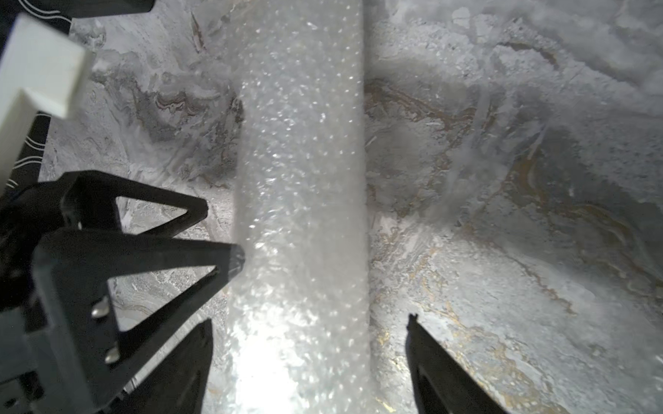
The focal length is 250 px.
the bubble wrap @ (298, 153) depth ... 15.4 cm
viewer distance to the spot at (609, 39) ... 16.8 cm
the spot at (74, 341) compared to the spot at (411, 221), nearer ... the spot at (74, 341)
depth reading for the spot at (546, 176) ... 17.5 cm
